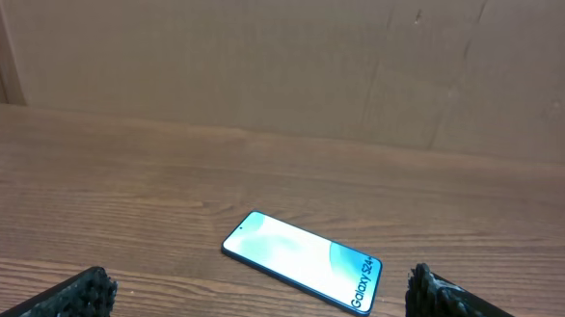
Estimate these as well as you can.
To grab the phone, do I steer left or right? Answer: Right
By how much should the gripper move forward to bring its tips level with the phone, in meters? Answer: 0.176 meters
